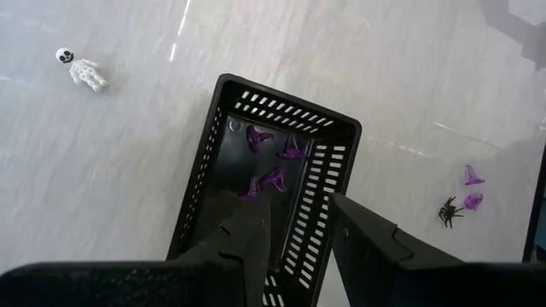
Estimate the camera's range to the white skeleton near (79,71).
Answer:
Maybe 19.3 cm.
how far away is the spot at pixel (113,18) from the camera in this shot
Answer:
I'd say 20.6 cm.
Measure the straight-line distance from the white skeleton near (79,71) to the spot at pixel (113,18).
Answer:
roughly 4.8 cm
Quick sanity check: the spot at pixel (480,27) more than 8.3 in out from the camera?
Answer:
yep
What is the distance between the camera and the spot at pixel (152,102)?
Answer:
The spot at pixel (152,102) sits about 21.6 cm away.
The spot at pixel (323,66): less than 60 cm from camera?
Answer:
yep
